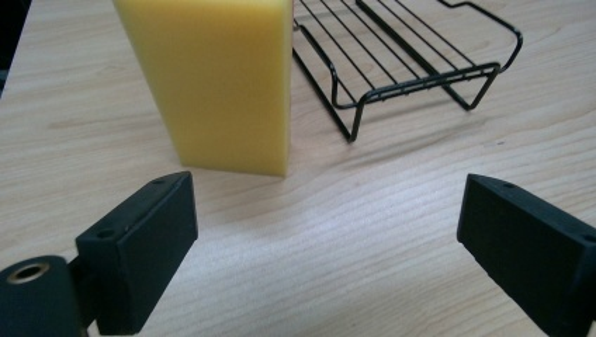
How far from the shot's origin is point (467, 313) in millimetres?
151

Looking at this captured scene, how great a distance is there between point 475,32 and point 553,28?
3.61 inches

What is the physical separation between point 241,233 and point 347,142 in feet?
0.321

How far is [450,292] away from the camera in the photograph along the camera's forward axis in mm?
157

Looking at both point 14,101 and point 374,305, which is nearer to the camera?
point 374,305

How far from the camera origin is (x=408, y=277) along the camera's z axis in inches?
6.35

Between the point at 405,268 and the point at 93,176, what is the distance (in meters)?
0.195

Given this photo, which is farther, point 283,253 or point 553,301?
point 283,253

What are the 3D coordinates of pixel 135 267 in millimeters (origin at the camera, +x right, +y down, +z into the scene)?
(-35, 21, 64)

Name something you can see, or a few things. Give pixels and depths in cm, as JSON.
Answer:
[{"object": "yellow sponge", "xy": [211, 77], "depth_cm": 14.0}]

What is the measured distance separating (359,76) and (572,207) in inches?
6.90

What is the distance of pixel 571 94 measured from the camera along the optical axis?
26.0 centimetres

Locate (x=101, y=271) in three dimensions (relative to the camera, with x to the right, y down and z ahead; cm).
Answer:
(-3.9, 2.1, 6.1)

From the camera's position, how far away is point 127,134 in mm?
213

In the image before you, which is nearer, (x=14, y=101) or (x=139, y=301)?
(x=139, y=301)

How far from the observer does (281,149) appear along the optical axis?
0.174 m

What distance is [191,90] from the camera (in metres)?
0.147

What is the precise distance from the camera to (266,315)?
0.147 metres
